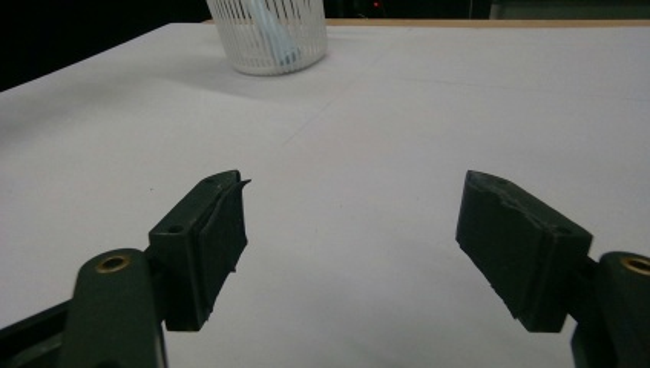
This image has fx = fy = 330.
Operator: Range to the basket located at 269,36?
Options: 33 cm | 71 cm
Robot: 33 cm
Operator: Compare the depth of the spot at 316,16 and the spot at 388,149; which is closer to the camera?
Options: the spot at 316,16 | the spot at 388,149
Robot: the spot at 388,149
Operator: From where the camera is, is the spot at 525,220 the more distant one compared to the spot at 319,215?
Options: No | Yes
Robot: No
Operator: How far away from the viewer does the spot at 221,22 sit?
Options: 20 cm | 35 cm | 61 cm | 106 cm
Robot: 35 cm
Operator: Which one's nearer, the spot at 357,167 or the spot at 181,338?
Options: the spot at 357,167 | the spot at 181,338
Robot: the spot at 181,338
